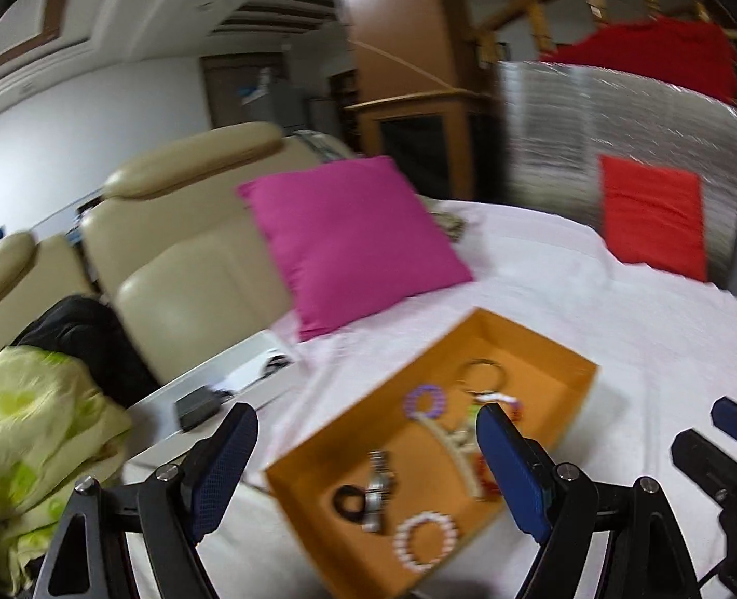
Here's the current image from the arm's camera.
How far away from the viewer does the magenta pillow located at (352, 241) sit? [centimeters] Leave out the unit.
58
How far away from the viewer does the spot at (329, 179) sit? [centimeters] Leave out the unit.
63
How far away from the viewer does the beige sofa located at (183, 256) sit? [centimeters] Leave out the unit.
56
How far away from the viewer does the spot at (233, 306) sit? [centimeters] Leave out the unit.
57
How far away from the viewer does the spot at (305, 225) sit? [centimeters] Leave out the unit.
58
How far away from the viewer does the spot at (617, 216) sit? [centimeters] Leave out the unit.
74
